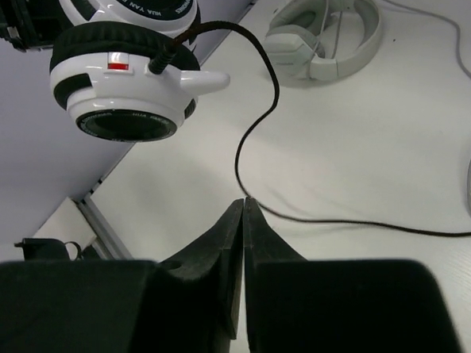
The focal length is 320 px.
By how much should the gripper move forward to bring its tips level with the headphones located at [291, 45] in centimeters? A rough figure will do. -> 40
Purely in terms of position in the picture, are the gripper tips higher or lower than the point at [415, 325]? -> higher
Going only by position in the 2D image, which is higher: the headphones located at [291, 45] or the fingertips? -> the headphones located at [291, 45]
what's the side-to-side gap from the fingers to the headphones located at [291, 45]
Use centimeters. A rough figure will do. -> 7 to the right
